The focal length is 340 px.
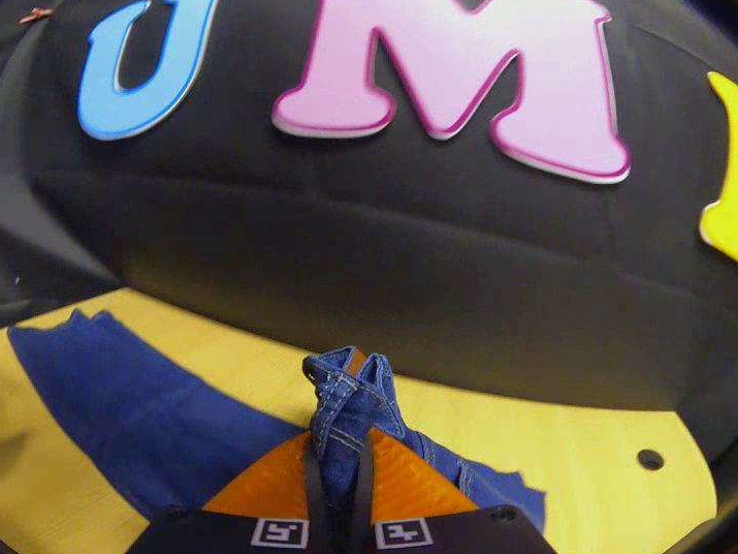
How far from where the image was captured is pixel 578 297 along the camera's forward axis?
14.00 inches

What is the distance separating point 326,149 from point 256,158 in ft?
0.29

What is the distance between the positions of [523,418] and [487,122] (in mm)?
422

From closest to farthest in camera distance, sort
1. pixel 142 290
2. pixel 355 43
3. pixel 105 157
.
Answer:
pixel 355 43, pixel 105 157, pixel 142 290

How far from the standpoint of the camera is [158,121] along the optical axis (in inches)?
13.15

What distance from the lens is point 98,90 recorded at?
0.31m

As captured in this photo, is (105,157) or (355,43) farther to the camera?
(105,157)

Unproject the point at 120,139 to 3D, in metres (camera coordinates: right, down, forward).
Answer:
(-0.370, -0.247, 0.358)

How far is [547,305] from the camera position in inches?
14.59

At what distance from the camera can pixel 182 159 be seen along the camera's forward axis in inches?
14.28

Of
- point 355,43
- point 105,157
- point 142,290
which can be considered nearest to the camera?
point 355,43

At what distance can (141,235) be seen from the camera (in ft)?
1.46

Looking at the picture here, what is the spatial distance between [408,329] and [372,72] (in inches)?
13.89

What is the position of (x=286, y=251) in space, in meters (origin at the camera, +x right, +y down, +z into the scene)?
(-0.104, -0.037, 0.407)

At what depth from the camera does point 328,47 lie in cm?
27.3

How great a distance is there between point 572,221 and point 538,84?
6.88 inches

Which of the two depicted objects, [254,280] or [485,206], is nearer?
[485,206]

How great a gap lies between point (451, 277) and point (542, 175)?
17.1 centimetres

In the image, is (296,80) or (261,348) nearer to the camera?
(296,80)

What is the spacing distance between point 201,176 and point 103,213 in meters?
0.26

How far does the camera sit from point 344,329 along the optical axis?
0.45 meters

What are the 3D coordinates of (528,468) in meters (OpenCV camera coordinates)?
(0.196, 0.247, 0.292)

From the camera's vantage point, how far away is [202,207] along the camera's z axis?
39.5cm
